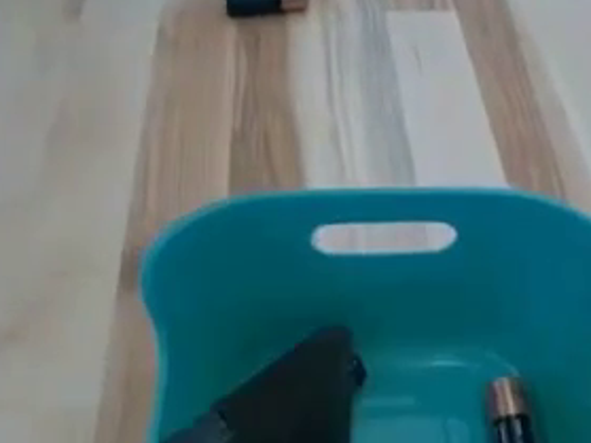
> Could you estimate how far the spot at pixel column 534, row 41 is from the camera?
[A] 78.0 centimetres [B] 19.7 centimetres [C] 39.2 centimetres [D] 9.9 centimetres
C
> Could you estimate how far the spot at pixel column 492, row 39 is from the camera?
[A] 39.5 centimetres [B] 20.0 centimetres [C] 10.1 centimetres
A
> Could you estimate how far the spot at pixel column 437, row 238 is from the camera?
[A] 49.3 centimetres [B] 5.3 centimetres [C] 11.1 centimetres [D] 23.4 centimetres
D
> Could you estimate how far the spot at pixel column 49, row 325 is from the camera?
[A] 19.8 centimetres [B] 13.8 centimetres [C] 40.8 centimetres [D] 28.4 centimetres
D
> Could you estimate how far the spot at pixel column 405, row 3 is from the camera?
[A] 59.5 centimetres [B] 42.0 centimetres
B
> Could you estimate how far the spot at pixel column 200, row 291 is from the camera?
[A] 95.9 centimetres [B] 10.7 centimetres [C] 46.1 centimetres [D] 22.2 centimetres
D
